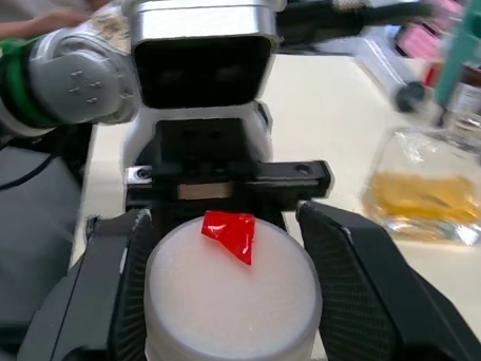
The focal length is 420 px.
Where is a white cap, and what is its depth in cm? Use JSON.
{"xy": [231, 324], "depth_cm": 8.0}
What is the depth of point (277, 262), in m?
0.089
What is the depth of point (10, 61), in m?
0.256
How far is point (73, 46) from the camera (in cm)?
23.5
